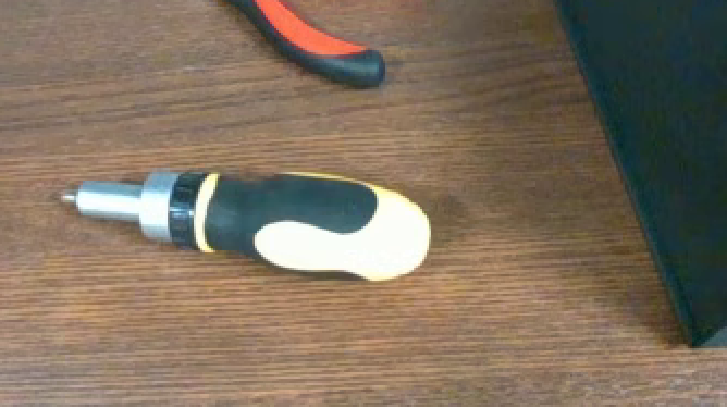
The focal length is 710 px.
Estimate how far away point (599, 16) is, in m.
0.243
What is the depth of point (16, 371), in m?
0.213
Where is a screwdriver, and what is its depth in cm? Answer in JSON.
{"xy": [305, 220], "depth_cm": 19.8}
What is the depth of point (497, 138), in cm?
24.5
